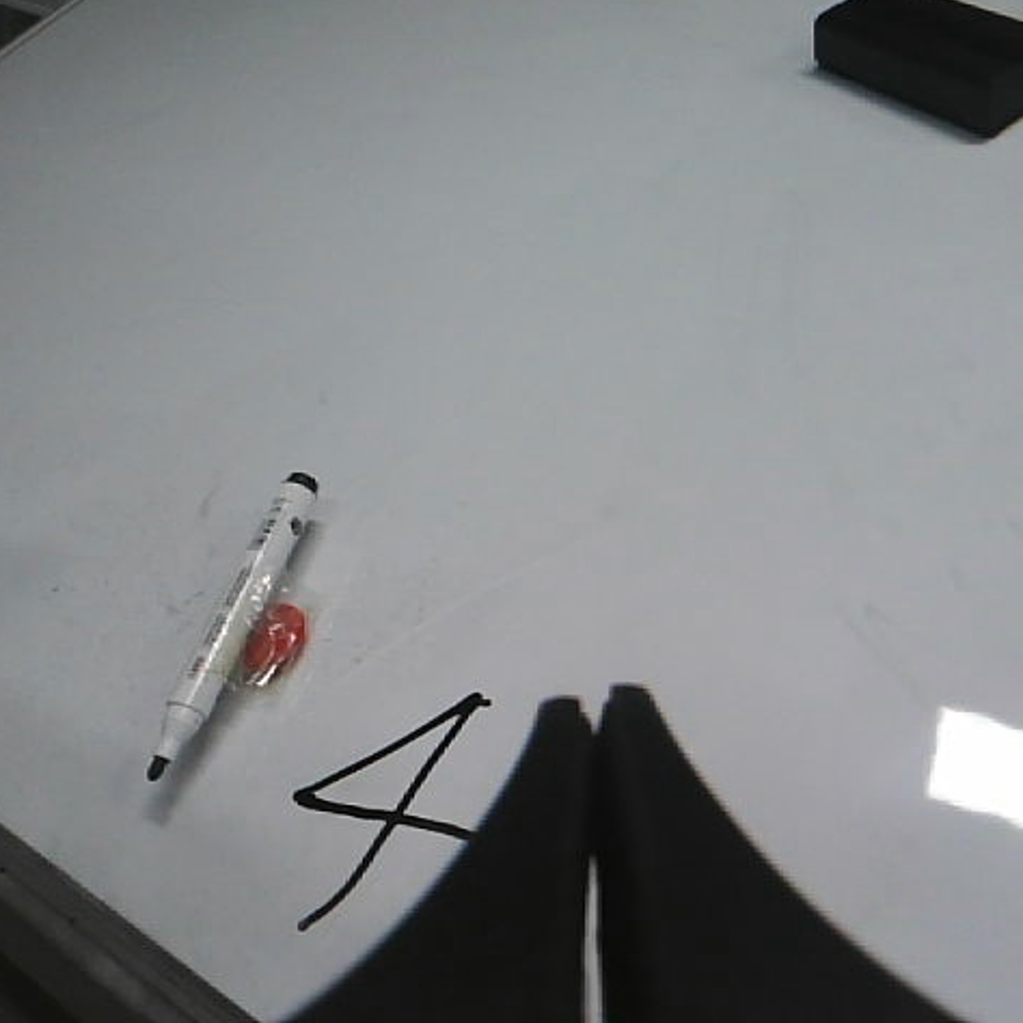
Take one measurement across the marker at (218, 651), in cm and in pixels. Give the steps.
Real span ≈ 12.5 cm
Endpoints: (151, 780), (311, 477)
Span in pixels = √((311 - 151)² + (780 - 477)²) = 343 px
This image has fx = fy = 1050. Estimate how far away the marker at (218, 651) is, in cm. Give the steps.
Depth = focal length · real span / span in pixels = 1050 · 12.5 / 343 = 38.3 cm
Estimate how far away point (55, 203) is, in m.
0.67
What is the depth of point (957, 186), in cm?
45.0
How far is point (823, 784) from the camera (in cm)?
30.0
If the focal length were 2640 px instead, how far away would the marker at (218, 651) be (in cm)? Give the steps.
Depth = focal length · real span / span in pixels = 2640 · 12.5 / 343 = 96.2 cm
